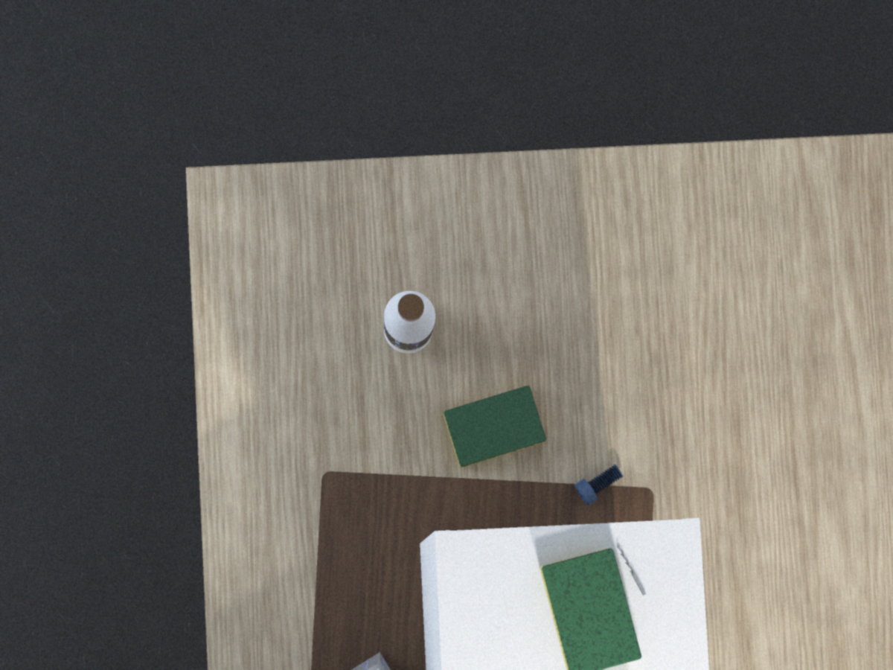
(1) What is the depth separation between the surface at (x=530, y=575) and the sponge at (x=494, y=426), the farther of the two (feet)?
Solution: The range offset of the sponge at (x=494, y=426) beyond the surface at (x=530, y=575) is 2.3 ft.
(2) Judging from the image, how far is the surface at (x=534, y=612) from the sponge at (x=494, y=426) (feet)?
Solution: A straight line from the surface at (x=534, y=612) to the sponge at (x=494, y=426) would be 2.4 ft long.
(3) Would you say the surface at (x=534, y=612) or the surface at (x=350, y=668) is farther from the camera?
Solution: Of the surface at (x=534, y=612) and the surface at (x=350, y=668), the one farther from the camera is the surface at (x=350, y=668).
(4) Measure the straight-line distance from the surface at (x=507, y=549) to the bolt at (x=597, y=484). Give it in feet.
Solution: The bolt at (x=597, y=484) lies at a distance from the surface at (x=507, y=549) of about 2.3 ft.
